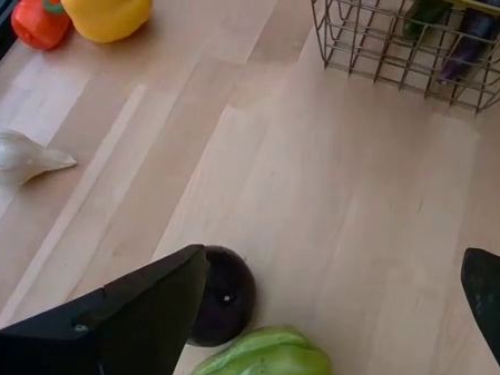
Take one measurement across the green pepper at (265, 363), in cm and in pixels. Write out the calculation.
Actual size ≈ 8.2 cm
Edges: (202, 363), (330, 363)
Size in pixels = 330 - 202 = 128 px
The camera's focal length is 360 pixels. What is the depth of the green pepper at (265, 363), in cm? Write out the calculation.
Distance from the camera = focal length · actual size / size in pixels = 360 · 8.2 / 128 = 23.1 cm
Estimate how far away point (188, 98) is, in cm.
34.1
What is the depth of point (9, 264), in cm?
29.2
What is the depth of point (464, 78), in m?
0.338
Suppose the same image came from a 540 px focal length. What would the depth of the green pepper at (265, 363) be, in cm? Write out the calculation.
Distance from the camera = focal length · actual size / size in pixels = 540 · 8.2 / 128 = 34.6 cm
